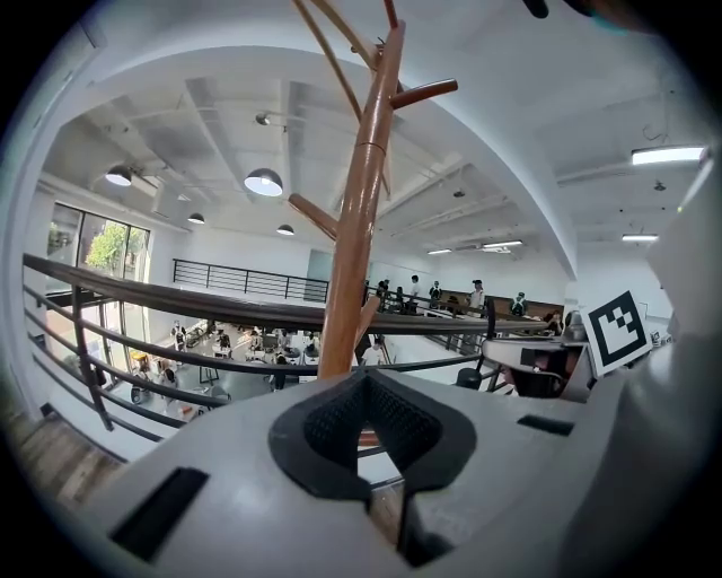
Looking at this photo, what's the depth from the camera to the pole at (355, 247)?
13.9 centimeters
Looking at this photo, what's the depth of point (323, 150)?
300.1 centimeters
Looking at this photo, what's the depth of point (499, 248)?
454.4 centimeters
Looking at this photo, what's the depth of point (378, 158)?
13.8 centimeters
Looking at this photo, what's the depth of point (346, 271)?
14.0 centimeters
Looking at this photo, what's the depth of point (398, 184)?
386.8 centimeters
